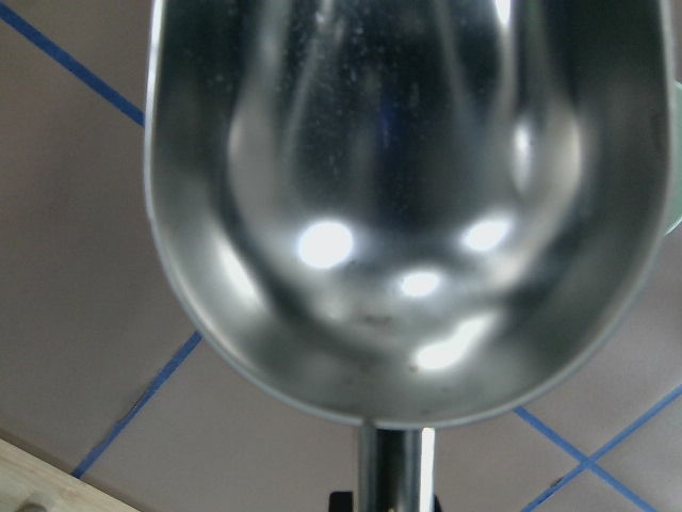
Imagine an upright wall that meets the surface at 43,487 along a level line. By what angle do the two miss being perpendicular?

2 degrees

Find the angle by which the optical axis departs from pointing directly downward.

23 degrees

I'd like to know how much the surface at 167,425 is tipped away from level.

0 degrees

